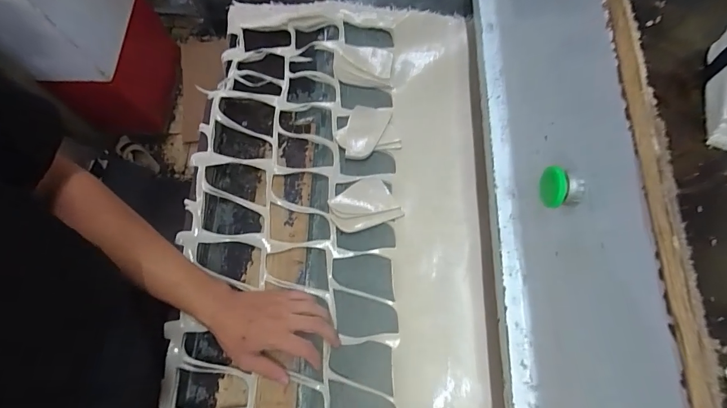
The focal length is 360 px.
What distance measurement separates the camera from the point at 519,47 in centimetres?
58.1

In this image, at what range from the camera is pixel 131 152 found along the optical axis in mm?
1695

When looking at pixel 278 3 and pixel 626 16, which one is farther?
pixel 278 3

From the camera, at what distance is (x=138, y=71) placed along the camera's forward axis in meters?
1.585

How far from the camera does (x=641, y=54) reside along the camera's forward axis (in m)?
0.268

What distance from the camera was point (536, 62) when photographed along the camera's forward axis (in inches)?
23.39

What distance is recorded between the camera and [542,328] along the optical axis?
405mm

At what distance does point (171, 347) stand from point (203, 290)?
3.29 inches

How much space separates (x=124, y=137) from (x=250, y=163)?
155.1 cm

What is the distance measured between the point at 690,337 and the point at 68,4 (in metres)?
1.650

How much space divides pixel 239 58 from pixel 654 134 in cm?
63.2

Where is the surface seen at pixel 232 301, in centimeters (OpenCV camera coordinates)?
(-16.7, 12.5, 46.0)

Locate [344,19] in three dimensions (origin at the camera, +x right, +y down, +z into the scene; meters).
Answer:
(-0.036, -0.342, 0.673)

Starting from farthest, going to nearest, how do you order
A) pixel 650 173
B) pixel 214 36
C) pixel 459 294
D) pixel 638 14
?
pixel 214 36 > pixel 459 294 > pixel 638 14 > pixel 650 173

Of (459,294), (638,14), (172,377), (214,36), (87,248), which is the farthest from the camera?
(214,36)

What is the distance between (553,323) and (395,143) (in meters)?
0.332

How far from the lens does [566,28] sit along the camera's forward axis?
24.23 inches

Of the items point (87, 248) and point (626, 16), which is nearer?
point (626, 16)

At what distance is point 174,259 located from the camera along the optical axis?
0.438 m

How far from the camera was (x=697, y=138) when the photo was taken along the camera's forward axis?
0.821 ft

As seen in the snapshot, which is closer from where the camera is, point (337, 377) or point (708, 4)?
point (708, 4)

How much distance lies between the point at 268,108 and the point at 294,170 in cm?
12.5

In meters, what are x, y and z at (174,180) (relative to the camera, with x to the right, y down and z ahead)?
(-0.874, -0.106, 1.674)
